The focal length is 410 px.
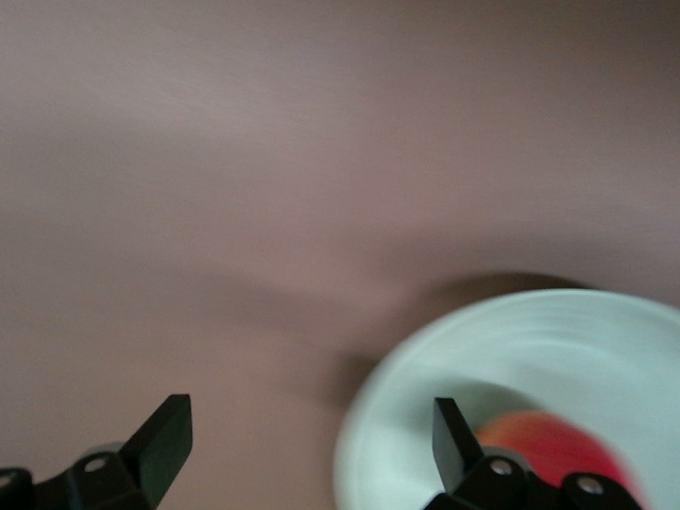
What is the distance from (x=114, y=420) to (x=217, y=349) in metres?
0.092

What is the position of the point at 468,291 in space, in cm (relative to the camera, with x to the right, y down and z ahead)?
(7.1, 2.0, 23.2)

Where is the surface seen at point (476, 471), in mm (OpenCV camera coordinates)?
(34, 54, 103)

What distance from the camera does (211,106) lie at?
22.9 cm

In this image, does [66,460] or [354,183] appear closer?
[354,183]

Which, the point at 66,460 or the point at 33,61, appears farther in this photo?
the point at 66,460

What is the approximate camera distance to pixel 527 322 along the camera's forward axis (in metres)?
0.226

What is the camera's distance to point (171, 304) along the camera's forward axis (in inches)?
9.97

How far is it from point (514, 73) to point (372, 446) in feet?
0.726

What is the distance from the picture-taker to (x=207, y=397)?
262 millimetres

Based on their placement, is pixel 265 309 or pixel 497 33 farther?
pixel 265 309

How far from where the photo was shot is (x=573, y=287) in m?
0.226

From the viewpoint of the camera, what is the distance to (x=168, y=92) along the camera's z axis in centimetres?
23.1

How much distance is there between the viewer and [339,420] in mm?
255

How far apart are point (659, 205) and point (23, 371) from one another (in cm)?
39.7

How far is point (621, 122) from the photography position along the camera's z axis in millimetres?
208

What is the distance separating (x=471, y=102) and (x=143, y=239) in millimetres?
203
